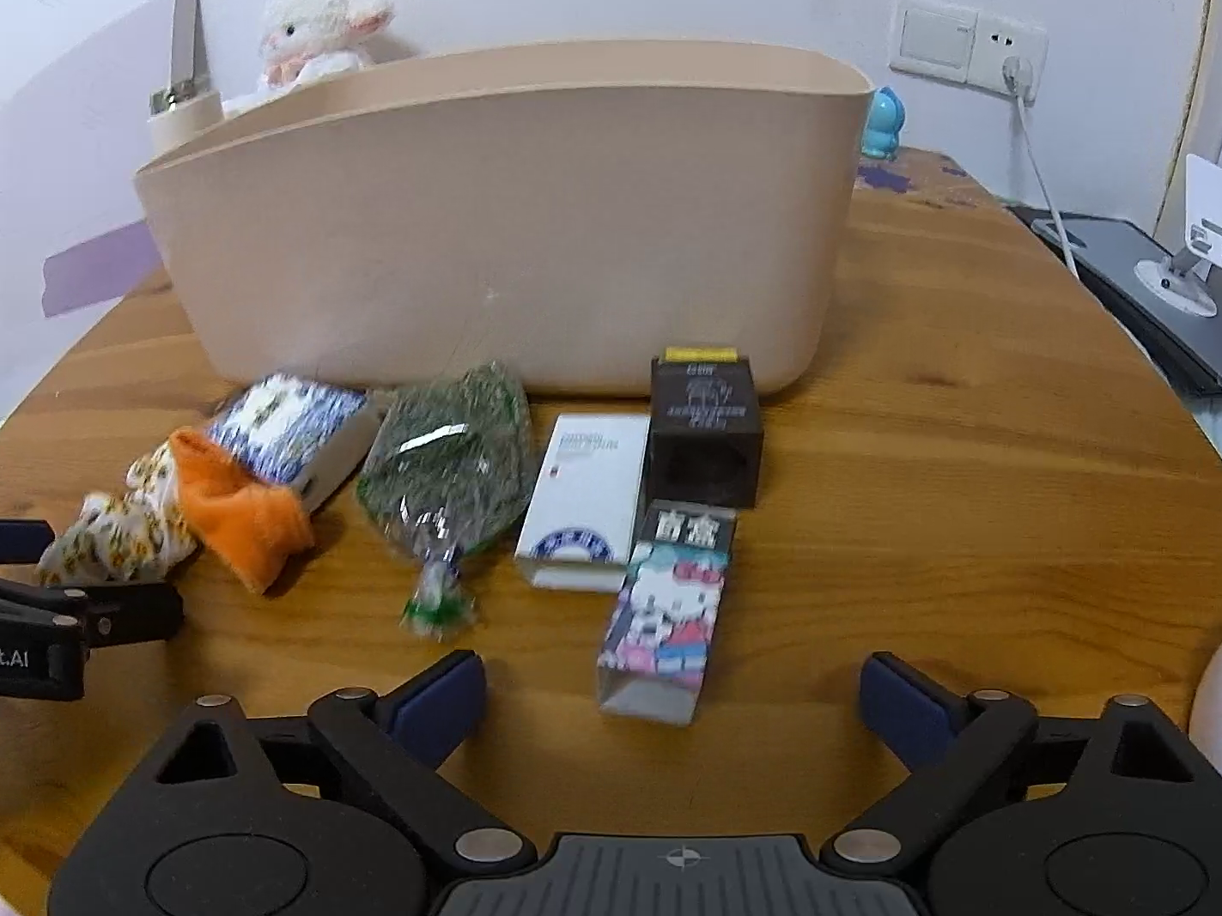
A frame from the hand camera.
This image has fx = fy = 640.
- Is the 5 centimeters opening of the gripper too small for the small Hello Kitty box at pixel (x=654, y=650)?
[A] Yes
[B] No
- B
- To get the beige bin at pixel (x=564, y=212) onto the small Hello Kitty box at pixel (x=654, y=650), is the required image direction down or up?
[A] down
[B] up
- A
